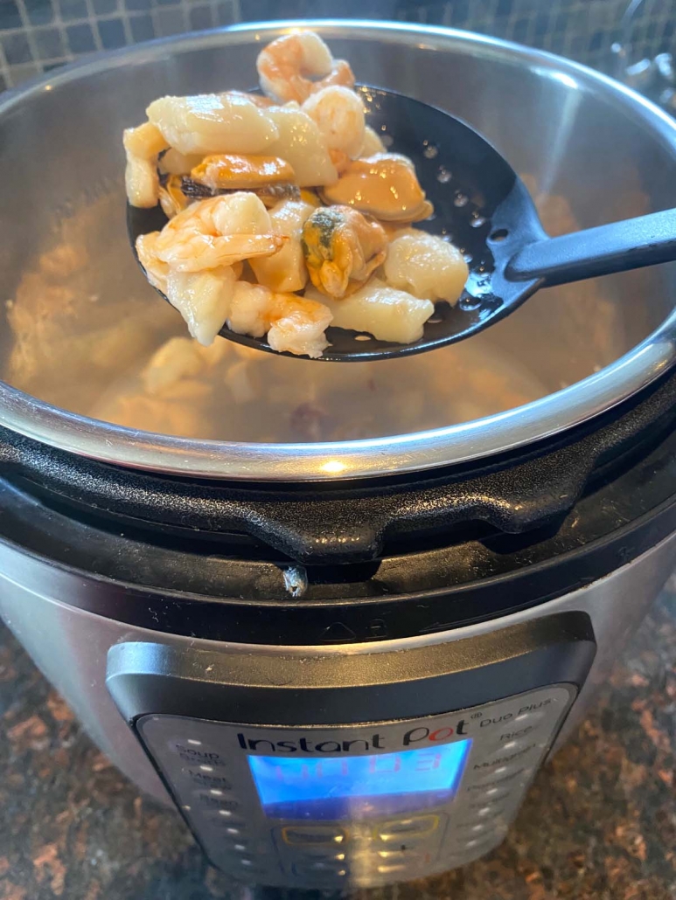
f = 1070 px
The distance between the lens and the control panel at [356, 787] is 31.9 cm.
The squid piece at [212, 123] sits 34.5 cm from the camera.
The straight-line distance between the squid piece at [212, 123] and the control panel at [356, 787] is 21.3 cm.
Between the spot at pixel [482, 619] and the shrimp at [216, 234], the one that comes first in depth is the spot at pixel [482, 619].
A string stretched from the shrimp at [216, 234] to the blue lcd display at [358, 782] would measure 17.3 cm.
